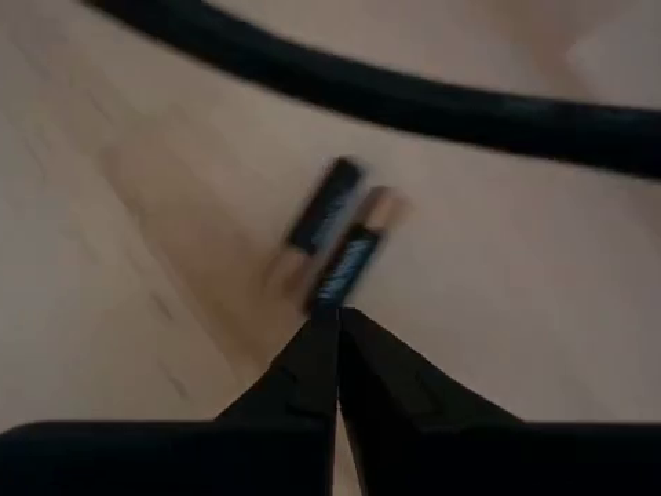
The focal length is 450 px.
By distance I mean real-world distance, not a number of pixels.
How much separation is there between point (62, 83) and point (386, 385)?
0.124 metres

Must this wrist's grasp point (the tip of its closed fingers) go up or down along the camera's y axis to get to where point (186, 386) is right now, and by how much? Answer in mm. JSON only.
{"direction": "down", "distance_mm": 19}

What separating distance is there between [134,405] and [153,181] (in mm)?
64

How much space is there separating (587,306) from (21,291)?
16.9 centimetres

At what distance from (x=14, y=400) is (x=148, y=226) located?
61 millimetres

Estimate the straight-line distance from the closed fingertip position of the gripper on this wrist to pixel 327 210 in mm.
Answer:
35

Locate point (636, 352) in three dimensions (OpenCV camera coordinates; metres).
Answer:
(0.095, 0.033, 0.147)

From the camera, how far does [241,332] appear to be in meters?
0.127

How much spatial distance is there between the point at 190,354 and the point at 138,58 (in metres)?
0.089

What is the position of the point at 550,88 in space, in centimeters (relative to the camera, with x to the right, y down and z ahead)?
(7.0, -5.1, 14.9)

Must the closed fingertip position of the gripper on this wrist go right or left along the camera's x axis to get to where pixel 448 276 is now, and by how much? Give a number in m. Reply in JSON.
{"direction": "right", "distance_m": 0.035}

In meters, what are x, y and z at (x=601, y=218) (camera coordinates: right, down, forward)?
(0.085, -0.009, 0.148)

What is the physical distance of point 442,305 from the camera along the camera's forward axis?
13.8 centimetres

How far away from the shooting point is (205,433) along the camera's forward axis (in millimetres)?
34

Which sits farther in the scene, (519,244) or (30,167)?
(519,244)

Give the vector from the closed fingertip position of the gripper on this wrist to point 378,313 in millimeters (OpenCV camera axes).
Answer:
(13, -1, 24)

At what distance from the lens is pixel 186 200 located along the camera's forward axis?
128 mm

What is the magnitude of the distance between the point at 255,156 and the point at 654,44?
13.7 centimetres

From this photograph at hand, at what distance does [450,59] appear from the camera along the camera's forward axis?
14.4cm

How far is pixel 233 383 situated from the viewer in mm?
126

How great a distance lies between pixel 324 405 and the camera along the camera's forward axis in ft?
0.203

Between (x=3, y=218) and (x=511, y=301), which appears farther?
(x=511, y=301)

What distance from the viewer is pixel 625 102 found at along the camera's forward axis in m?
0.153

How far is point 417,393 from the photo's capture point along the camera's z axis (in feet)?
0.216
